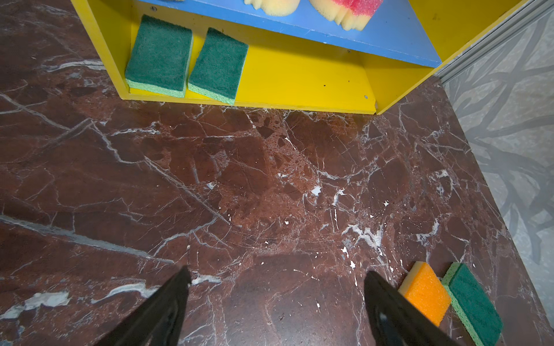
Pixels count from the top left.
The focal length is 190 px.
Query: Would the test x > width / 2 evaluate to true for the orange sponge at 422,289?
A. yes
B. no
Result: A.
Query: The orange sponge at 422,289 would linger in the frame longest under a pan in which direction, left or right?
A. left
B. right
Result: B.
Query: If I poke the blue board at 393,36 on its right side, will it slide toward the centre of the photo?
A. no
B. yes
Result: B.
